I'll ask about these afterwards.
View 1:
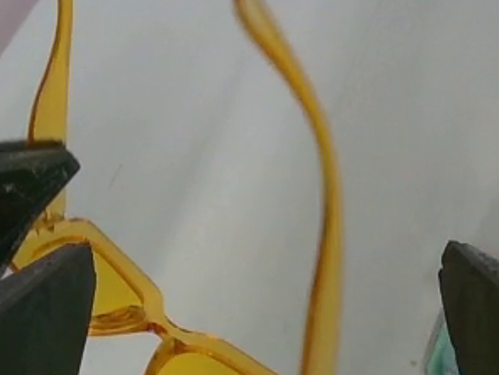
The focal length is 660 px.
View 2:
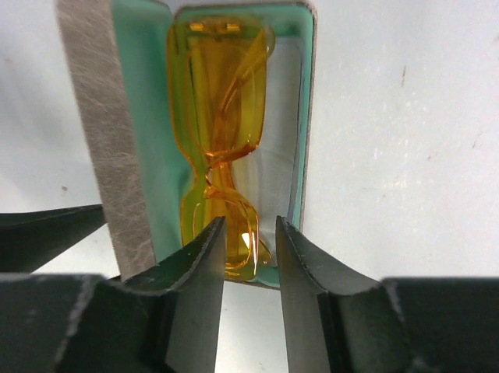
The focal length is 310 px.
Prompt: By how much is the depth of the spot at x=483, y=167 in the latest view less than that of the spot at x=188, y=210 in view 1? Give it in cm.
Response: 46.3

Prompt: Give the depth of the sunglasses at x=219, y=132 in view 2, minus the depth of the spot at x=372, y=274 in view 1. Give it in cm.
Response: -37.3

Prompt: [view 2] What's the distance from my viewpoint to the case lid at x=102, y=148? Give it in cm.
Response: 9.2

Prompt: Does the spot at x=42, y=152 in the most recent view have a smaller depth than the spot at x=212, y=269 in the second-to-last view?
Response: yes

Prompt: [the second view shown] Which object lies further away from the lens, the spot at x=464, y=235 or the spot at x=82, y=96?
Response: spot at x=464, y=235

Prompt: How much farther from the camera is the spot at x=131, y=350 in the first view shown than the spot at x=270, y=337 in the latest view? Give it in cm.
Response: 32.0

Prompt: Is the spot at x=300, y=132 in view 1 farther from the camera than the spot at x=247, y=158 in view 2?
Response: yes

